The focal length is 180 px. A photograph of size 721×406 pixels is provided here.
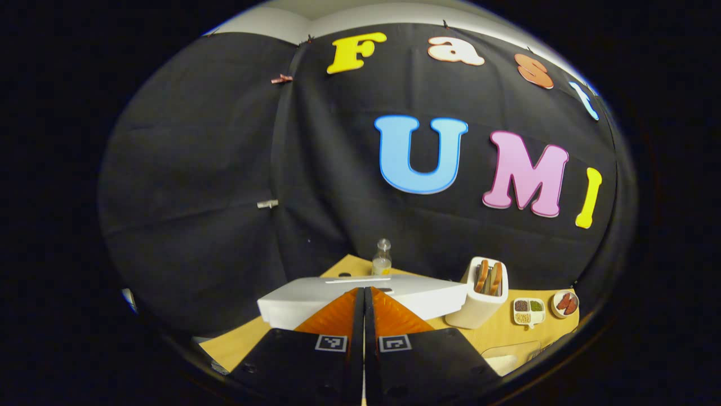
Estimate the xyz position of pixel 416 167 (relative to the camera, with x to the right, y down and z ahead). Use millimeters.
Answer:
(178, -148, 561)

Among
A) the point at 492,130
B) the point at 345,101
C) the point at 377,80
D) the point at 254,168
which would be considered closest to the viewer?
the point at 492,130

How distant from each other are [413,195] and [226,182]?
72.2 centimetres

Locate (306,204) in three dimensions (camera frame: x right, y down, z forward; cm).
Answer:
(-24.6, -1.0, 76.9)

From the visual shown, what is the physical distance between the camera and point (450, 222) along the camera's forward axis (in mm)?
554

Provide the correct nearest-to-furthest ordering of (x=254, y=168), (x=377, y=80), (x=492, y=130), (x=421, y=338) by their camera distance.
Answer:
(x=421, y=338) → (x=492, y=130) → (x=377, y=80) → (x=254, y=168)

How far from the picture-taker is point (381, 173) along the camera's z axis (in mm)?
619

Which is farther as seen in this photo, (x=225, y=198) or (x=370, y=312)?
(x=225, y=198)

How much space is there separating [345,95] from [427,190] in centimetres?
52.2

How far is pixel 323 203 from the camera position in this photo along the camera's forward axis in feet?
2.431

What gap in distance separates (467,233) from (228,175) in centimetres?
92.8

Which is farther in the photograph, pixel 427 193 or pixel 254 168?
pixel 254 168

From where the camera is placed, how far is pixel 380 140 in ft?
1.930

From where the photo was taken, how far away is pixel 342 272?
606 mm

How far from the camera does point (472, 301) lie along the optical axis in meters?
0.293

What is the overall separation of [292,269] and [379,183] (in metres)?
0.659

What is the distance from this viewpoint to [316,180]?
2.340 ft

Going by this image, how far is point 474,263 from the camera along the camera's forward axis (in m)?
0.411

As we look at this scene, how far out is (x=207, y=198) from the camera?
0.502 m

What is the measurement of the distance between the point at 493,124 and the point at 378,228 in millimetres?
599

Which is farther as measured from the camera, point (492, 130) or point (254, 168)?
point (254, 168)

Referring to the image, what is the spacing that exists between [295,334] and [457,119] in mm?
658

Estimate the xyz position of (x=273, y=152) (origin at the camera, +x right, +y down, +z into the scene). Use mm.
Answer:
(-404, -280, 713)
